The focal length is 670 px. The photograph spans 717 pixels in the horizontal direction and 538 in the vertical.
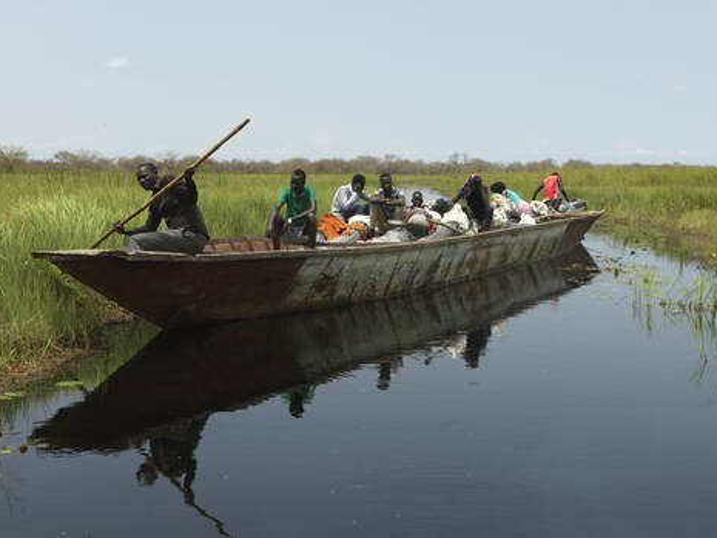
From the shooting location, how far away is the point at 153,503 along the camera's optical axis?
12.0ft

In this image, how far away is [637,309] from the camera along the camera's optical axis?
8.63 m

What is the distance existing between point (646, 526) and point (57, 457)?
137 inches

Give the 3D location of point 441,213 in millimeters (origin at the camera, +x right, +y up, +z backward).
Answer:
(1343, 897, -10899)

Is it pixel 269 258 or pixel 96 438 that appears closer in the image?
pixel 96 438

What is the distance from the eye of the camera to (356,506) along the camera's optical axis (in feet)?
11.9

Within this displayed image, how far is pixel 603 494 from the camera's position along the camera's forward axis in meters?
3.82

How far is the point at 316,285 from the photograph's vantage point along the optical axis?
25.5ft

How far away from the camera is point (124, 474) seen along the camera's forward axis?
4015mm

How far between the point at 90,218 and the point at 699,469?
6.35m

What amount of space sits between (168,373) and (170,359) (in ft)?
1.39

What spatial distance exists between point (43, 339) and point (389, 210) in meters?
5.92

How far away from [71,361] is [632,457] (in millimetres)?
4796

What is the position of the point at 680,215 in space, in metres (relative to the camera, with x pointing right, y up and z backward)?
(8.93, 1.50, -18.79)

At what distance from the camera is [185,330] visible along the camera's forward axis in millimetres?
7311

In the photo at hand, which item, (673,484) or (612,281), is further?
(612,281)

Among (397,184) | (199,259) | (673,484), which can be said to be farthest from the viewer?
(397,184)

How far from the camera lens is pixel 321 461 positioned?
165 inches

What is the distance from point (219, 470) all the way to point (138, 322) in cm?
405

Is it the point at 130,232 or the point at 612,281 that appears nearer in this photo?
the point at 130,232

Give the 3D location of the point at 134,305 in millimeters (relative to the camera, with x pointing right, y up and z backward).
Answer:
(-2157, -357, -6475)

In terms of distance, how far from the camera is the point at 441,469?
13.4 ft

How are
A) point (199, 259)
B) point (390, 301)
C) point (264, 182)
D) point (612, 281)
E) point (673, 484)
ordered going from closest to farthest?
point (673, 484), point (199, 259), point (390, 301), point (612, 281), point (264, 182)
